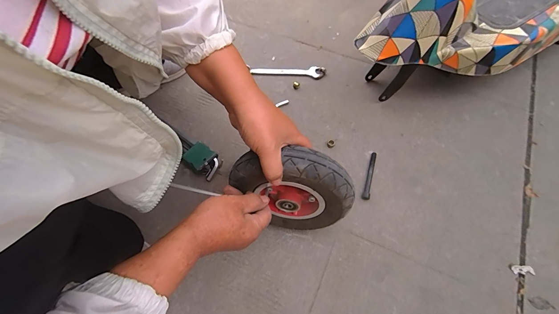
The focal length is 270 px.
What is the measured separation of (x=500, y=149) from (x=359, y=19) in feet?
1.514

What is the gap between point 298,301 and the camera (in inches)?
17.15

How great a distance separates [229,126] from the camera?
584 millimetres

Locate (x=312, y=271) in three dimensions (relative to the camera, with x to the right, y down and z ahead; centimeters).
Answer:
(5.5, 19.2, 45.1)

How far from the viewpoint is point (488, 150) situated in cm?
54.6

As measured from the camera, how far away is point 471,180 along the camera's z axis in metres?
0.514

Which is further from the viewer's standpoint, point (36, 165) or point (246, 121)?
point (246, 121)

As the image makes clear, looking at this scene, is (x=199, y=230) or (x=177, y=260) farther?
(x=199, y=230)

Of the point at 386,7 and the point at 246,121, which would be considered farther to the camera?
the point at 386,7

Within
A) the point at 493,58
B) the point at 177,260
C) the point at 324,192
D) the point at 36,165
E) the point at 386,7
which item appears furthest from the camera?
the point at 493,58

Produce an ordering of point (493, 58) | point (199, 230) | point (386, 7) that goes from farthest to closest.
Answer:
point (493, 58), point (386, 7), point (199, 230)

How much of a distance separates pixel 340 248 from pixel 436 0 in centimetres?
41.8

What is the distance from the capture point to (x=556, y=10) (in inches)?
19.31

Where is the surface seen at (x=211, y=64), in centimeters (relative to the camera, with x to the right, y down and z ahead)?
(-7.5, -10.2, 29.8)

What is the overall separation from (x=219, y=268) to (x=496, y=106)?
66.3cm

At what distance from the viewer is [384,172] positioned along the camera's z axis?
1.744 ft

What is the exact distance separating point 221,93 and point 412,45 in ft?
1.067

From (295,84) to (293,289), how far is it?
424 millimetres

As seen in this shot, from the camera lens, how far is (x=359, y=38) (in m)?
0.458

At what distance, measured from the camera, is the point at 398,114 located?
59.0 cm

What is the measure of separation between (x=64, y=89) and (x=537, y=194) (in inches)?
27.69

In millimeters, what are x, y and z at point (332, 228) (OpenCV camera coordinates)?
(95, 129, 483)

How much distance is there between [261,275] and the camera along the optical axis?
449 mm
